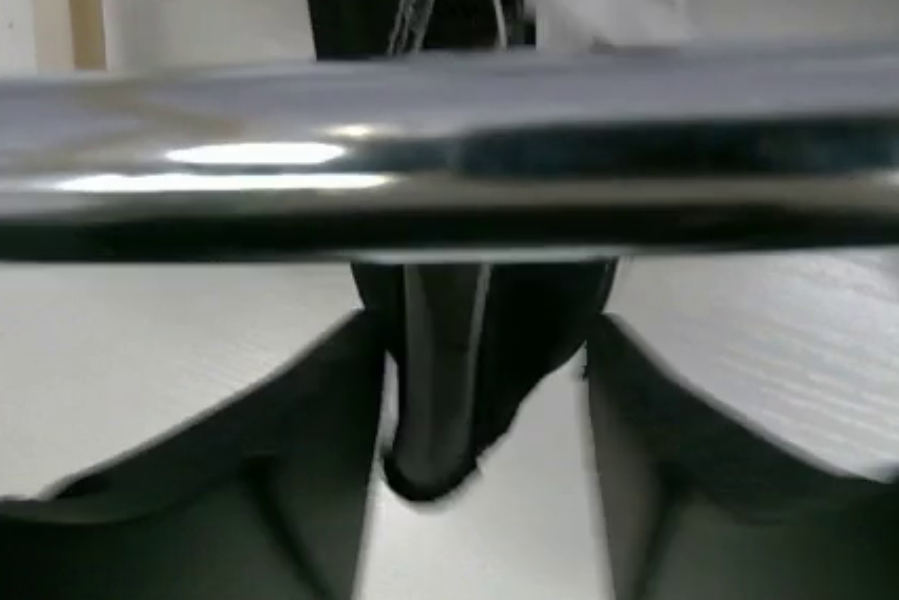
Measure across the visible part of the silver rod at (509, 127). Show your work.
Physical span ≈ 2.1 cm
Edge pixels: (508, 53), (513, 256)
Span in the image = √((513 − 508)² + (256 − 53)²) = 203 px
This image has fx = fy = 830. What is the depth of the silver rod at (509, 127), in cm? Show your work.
Depth = focal length × physical span ÷ span in the image = 830 × 2.1 ÷ 203 = 8.6 cm
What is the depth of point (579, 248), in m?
0.087
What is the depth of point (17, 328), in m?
0.242
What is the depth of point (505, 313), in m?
0.131
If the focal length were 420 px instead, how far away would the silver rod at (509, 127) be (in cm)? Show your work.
Depth = focal length × physical span ÷ span in the image = 420 × 2.1 ÷ 203 = 4.3 cm
